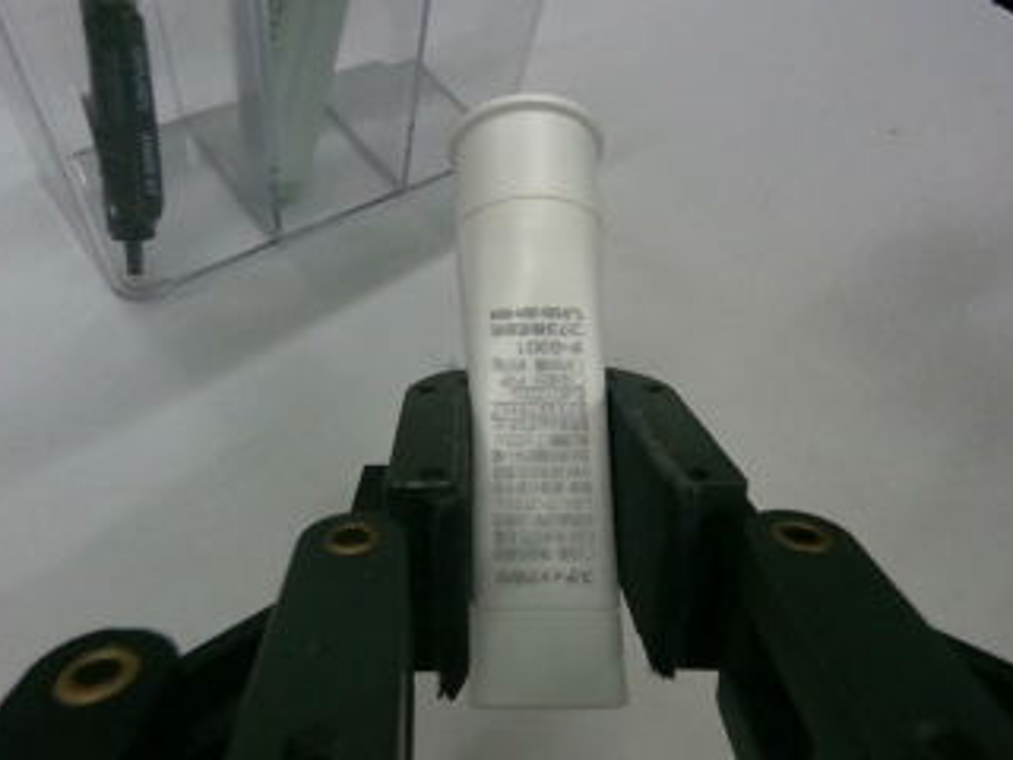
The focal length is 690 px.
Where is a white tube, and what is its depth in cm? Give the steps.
Location: (536, 413)
Opposite edges: (529, 95), (548, 706)
Apparent size = √((548 - 529)² + (706 - 95)²) = 611 px
Real size ≈ 7.7 cm
Distance = focal length · real size / apparent size = 690 · 7.7 / 611 = 8.7 cm
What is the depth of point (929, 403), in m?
0.201
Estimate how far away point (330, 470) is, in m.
0.158
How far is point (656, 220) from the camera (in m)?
0.222
